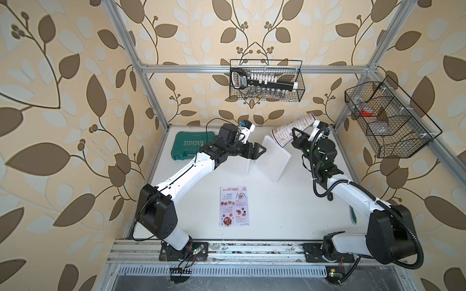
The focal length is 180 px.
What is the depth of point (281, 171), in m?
0.89
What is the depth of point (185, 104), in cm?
112.3
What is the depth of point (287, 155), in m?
0.82
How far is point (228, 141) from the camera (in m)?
0.63
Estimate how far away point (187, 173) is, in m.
0.50
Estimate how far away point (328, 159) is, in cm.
58.9
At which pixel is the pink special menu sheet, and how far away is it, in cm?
(233, 206), 88.3 cm
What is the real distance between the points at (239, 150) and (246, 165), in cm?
24.9
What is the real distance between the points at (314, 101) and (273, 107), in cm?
25.4
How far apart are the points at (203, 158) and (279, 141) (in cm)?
41.7
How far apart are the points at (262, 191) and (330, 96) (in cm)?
69.9
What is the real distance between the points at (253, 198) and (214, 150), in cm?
43.5
